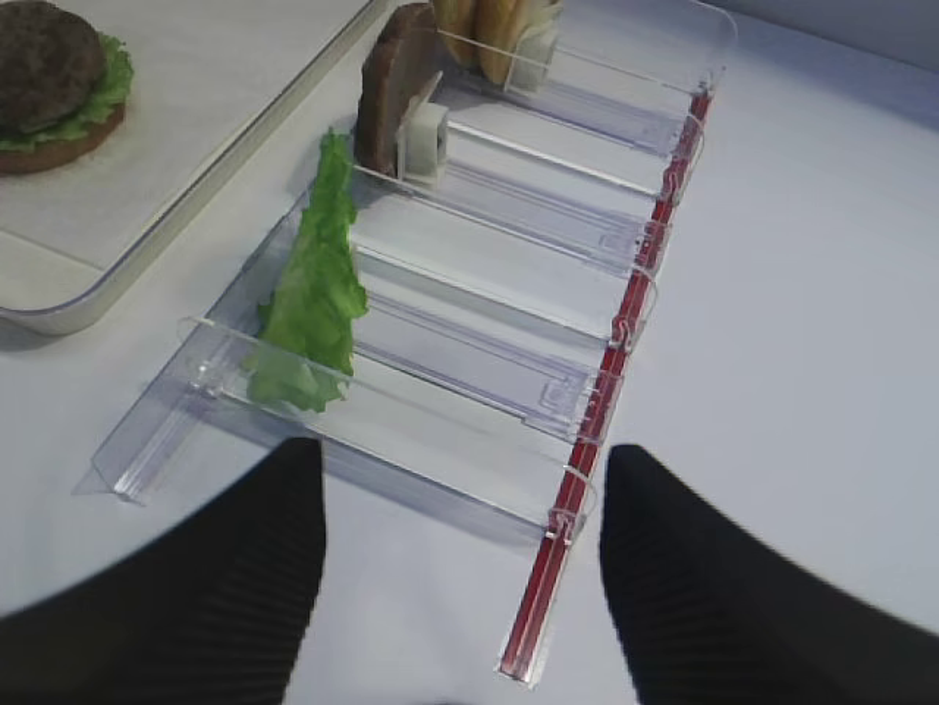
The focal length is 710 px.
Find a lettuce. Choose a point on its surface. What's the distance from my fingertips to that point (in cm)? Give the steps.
Where the fingertips would meet: pixel (470, 477), depth ≈ 12.2 cm
Lettuce: pixel (314, 307), depth ≈ 27.4 cm
Ahead = object depth - fingertip depth = 27.4 - 12.2 = 15.2 cm
Right of the fingertips ≈ -6.0 cm
Down from the fingertips ≈ -3.4 cm
Total distance = √(ahead² + right² + down²) = √(15.2² + (-6.0)² + (-3.4)²) = 16.7 cm
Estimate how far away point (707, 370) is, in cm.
35.6
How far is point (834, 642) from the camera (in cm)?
6.3
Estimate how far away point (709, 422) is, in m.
0.34
